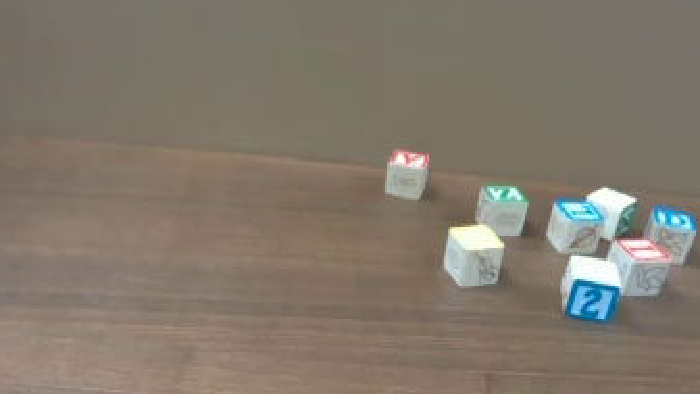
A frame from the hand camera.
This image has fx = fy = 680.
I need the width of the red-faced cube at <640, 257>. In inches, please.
roughly 1.4 inches
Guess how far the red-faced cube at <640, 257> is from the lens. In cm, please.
It's 46.0 centimeters away.
